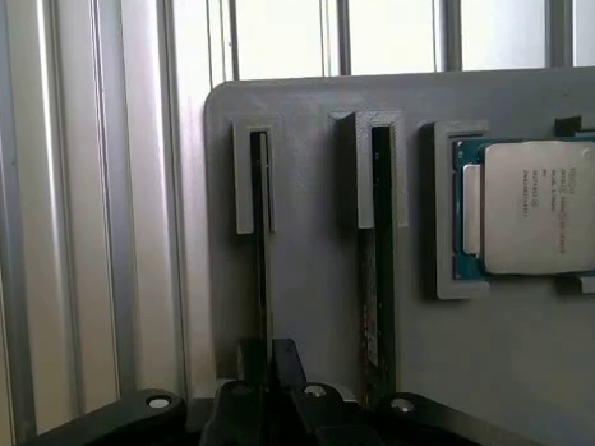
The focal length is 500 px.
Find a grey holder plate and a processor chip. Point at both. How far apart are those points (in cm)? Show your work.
Grey holder plate: at (314, 323), depth ~ 17.2 cm
Processor chip: at (538, 206), depth ~ 15.5 cm
Offset across the image ~ 7.8 cm
Depth offset = 17.2 - 15.5 = 1.7 cm
Distance = sqrt(offset across the image**2 + depth offset**2) = sqrt(7.8**2 + 1.7**2) = 8.0 cm
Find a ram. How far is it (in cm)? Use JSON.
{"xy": [259, 228], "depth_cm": 15.7}
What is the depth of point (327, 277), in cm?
17.1
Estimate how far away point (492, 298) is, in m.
0.172
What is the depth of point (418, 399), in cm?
10.4
